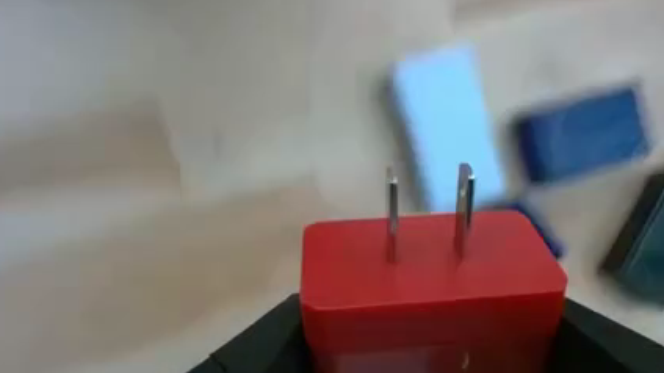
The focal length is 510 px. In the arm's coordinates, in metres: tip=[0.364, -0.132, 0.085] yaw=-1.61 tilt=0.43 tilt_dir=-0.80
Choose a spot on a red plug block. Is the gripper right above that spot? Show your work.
Red plug block: pixel (434, 289)
Where the gripper would land: (431, 311)
Offset right in the image ≈ -0.010 m
Offset up in the image ≈ 0.010 m
Image right, in the arm's axes = (cos(yaw), sin(yaw)) = (cos(-1.61), sin(-1.61)) = (-0.039, -0.999)
Image up, in the arm's axes = (-sin(yaw), cos(yaw)) = (0.999, -0.039)
Move = offset right · image right + offset up · image up = -0.010 · (-0.039, -0.999) + 0.010 · (0.999, -0.039) = (0.010, 0.010) m
New position = tip + move = (0.364, -0.132) + (0.010, 0.010) = (0.374, -0.122) m
Distance to move = √(0.010² + 0.010²) = 0.014 m
Lined up (within 0.02 m)? 0.014 < 0.02, so yes
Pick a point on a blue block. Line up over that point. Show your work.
Blue block: pixel (584, 133)
Where the gripper would land: (431, 311)
Offset right in the image ≈ 0.108 m
Offset up in the image ≈ 0.053 m
Image right, in the arm's axes = (cos(yaw), sin(yaw)) = (cos(-1.61), sin(-1.61)) = (-0.039, -0.999)
Image up, in the arm's axes = (-sin(yaw), cos(yaw)) = (0.999, -0.039)
Move = offset right · image right + offset up · image up = 0.108 · (-0.039, -0.999) + 0.053 · (0.999, -0.039) = (0.049, -0.110) m
New position = tip + move = (0.364, -0.132) + (0.049, -0.110) = (0.413, -0.242) m
Distance to move = √(0.049² + (-0.110)²) = 0.120 m
Lined up already (within 0.02 m)? 0.120 ≥ 0.02, so no
